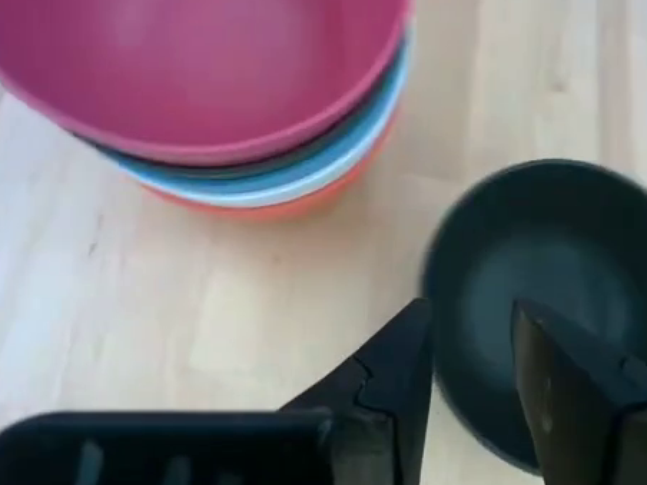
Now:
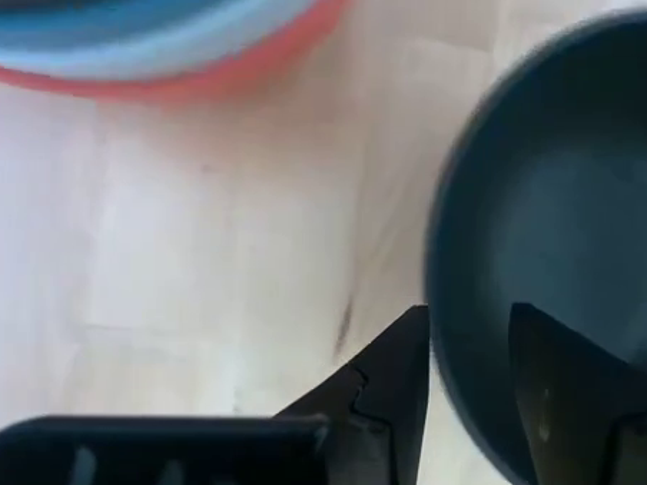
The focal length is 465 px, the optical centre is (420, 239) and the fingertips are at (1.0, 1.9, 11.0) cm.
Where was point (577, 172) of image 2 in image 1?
[516, 259]
